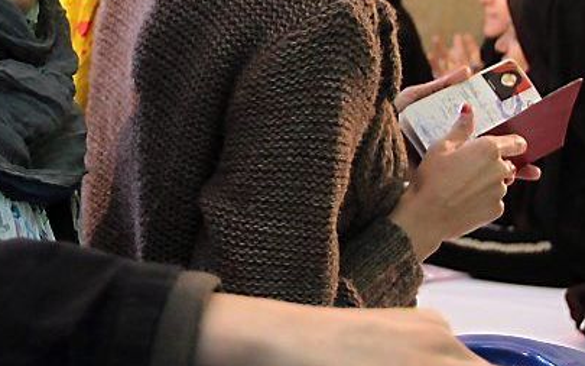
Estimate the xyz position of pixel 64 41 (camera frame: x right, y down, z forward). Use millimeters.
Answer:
(-213, -132, 1377)

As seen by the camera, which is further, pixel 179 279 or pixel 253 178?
pixel 253 178

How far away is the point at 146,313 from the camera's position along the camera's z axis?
2.26 ft

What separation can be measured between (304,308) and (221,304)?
4 centimetres

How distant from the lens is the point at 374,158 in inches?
54.1

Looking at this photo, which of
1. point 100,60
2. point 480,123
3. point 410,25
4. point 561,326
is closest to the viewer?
point 100,60

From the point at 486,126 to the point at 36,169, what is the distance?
0.68 m

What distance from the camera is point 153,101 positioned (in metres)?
1.30

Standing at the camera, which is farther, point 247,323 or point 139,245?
point 139,245

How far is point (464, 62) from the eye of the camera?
371 centimetres

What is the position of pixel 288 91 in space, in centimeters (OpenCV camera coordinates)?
(0, -8, 121)

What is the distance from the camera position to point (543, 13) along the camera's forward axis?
125 inches

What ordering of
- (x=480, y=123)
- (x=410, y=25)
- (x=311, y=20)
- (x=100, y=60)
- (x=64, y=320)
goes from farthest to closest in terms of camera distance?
(x=410, y=25) > (x=480, y=123) > (x=100, y=60) > (x=311, y=20) > (x=64, y=320)

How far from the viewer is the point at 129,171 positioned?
4.47 feet

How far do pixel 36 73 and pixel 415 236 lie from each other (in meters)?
0.44

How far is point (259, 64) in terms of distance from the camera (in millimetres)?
1219

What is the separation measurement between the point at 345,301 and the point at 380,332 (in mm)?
645

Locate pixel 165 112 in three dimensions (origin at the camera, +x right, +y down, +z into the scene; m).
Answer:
(-0.11, -0.06, 1.29)

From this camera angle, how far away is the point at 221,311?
0.70m

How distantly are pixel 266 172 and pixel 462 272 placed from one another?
5.81 ft

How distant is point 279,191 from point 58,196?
19 cm

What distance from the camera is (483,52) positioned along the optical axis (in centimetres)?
398

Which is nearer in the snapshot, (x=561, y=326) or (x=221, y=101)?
(x=221, y=101)
